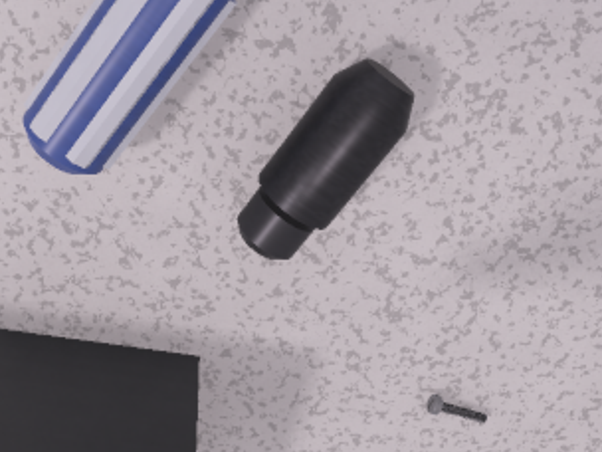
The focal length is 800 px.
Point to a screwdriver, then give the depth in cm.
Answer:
[159,8], 15.6 cm

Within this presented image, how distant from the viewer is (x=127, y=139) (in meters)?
0.175

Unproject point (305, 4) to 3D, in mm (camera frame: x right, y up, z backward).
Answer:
(1, 49, -180)

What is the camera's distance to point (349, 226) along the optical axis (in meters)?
0.207

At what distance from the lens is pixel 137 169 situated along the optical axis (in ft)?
0.637

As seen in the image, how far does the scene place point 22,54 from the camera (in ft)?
0.586

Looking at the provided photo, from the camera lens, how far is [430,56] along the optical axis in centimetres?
18.8

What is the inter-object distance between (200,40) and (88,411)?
93 mm

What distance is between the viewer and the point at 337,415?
0.236 m

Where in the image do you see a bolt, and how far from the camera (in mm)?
(444, 407), 233 mm

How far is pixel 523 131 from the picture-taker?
0.199 metres

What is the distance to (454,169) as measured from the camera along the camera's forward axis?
20.2 centimetres

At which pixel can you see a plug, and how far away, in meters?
(325, 157), 0.176 meters

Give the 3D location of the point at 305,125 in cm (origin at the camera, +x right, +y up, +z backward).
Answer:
(0.1, 2.2, -17.9)
